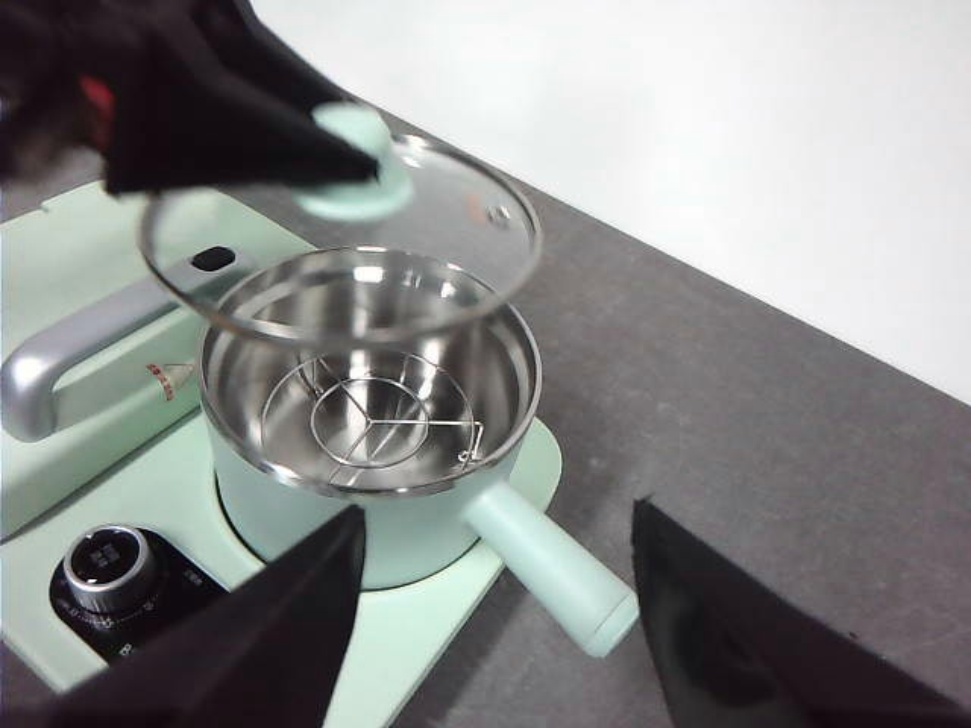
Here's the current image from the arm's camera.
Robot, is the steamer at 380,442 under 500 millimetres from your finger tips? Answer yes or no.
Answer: Yes
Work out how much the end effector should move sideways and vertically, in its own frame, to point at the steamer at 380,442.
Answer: 65 millimetres to the left / 105 millimetres down
